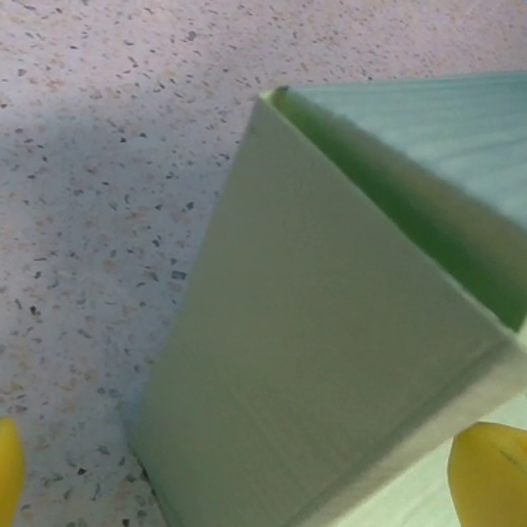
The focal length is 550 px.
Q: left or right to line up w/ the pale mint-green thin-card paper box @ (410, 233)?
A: Right
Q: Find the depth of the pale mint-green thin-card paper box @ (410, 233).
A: 57 mm
